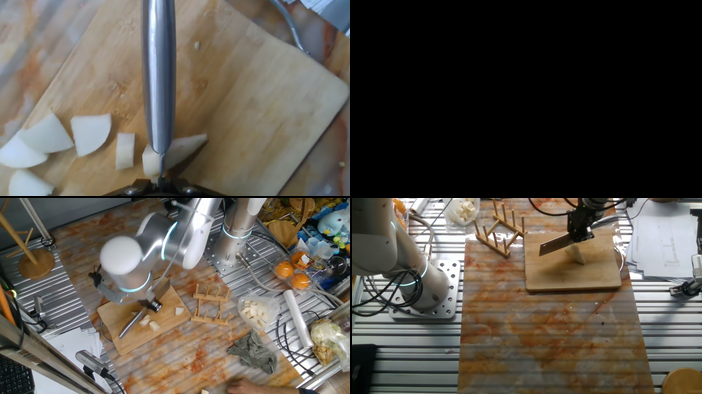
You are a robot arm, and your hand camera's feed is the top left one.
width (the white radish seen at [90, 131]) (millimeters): 31
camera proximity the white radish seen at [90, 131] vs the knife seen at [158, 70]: knife
